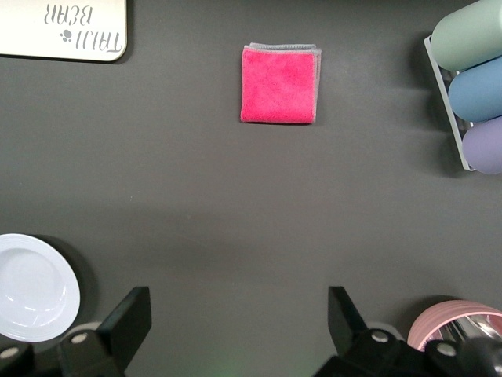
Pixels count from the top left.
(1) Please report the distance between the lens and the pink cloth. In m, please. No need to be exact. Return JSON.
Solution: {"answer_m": 0.48}
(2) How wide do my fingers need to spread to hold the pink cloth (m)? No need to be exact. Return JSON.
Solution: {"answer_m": 0.12}
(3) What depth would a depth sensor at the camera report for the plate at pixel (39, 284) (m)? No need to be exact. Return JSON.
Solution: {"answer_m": 0.59}
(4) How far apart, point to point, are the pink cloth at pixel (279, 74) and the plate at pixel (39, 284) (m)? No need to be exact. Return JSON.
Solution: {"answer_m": 0.60}
